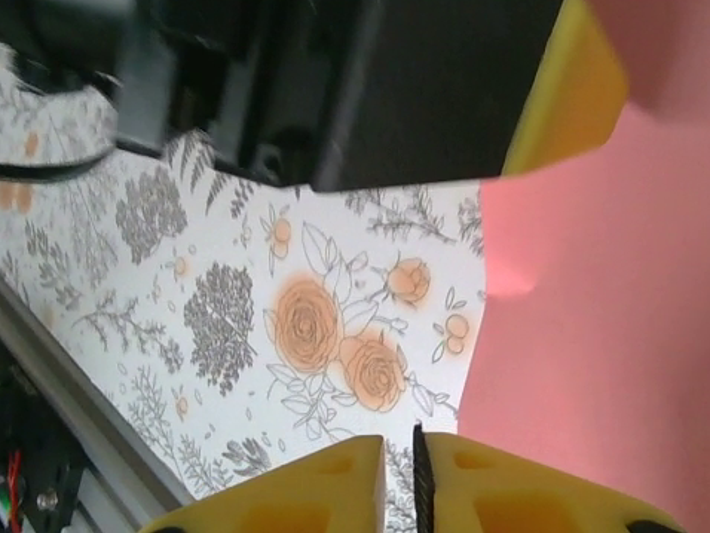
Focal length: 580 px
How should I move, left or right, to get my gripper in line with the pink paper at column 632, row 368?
Right

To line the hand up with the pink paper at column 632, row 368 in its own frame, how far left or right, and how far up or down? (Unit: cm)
Right 6.7 cm and down 3.2 cm

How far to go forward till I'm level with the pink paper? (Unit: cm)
Roughly 6.4 cm

